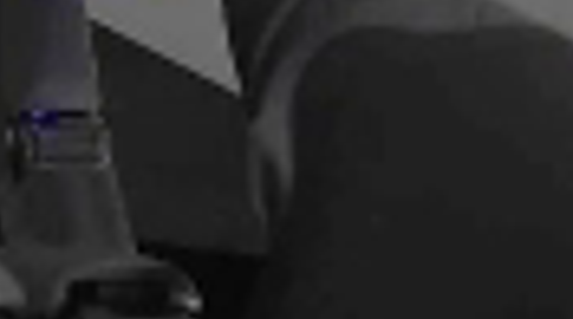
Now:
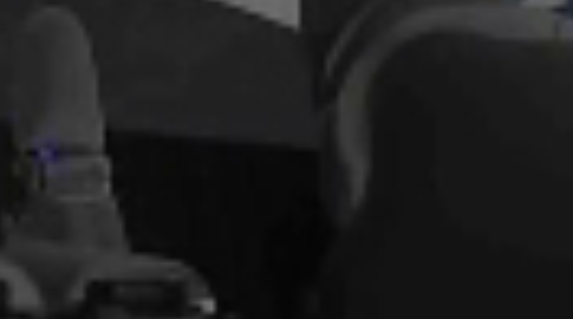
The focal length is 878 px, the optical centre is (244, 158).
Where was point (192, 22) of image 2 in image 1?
[120, 79]
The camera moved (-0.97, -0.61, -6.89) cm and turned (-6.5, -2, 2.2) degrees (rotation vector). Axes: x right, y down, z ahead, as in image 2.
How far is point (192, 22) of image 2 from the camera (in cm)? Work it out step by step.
In image 1: (120, 79)
Lens distortion: too large to triangulate
Estimated depth: about 32.4 cm
